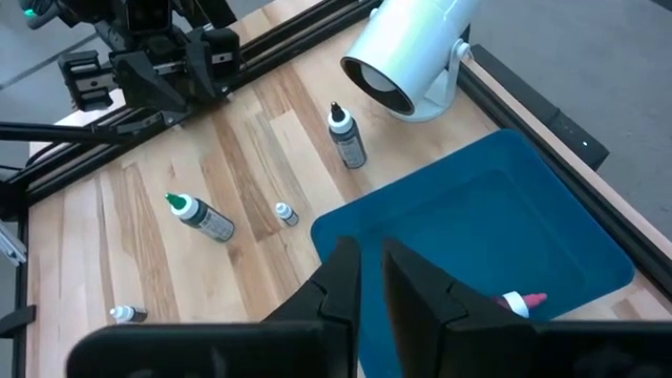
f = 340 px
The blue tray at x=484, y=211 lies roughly 13.5 in from the fingertips.
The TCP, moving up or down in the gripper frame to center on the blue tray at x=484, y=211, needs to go 4.4 in down.
